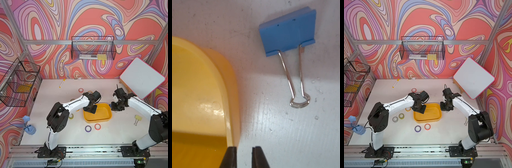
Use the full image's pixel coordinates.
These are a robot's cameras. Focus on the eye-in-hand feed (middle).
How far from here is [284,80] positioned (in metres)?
0.153

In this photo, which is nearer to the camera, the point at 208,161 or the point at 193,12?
the point at 193,12

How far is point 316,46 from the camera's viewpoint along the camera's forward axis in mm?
140

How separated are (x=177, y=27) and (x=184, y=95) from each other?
0.084m

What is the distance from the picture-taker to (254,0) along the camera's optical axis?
0.445ft

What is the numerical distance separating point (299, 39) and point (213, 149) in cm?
18.1

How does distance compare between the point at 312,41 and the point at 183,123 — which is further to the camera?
the point at 183,123

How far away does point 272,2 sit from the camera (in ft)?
0.440

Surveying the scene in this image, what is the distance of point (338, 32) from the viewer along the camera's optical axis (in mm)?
134

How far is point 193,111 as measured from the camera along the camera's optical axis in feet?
0.593

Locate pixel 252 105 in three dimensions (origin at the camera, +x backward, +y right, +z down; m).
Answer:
(-0.167, -0.005, 0.026)

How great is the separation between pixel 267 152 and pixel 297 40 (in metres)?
0.142

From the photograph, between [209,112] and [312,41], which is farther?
[209,112]

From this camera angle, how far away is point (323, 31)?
0.444 feet

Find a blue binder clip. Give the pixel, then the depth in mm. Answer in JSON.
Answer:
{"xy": [288, 32], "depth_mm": 124}

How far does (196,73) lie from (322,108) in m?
0.161

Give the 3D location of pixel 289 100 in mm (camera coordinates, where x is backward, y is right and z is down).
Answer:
(-159, 39, 19)

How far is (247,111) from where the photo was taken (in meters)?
0.170
